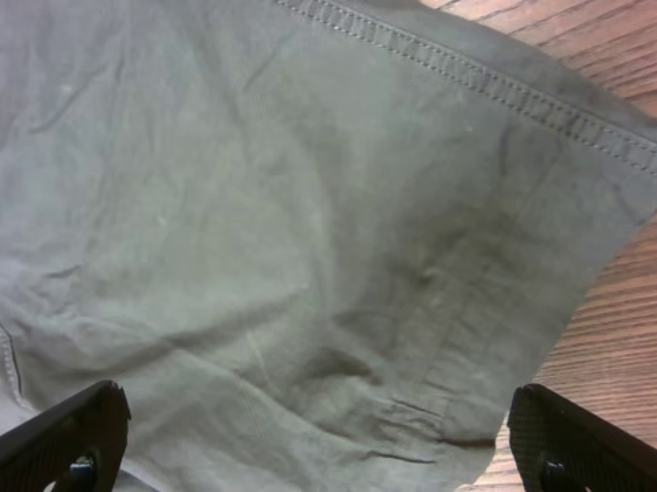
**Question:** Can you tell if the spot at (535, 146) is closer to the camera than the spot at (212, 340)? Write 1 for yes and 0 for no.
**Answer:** 1

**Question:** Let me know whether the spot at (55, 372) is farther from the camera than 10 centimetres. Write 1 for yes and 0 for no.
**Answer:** 1

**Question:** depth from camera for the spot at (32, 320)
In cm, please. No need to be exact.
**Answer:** about 30 centimetres

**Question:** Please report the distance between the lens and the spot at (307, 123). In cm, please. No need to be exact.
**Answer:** about 22 centimetres

